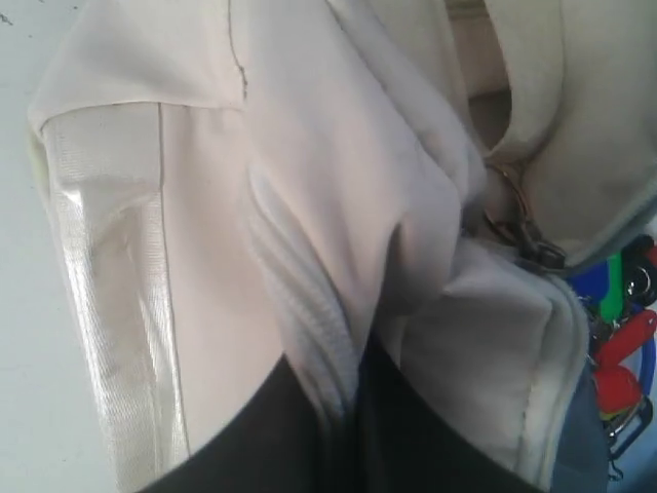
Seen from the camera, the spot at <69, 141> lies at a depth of 19cm.
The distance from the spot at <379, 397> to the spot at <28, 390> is 18cm.
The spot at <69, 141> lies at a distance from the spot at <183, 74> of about 5cm.
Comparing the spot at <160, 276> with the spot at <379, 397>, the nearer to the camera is the spot at <379, 397>.
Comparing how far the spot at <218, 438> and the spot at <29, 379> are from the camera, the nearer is the spot at <218, 438>.
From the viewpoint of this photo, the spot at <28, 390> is 21cm away.
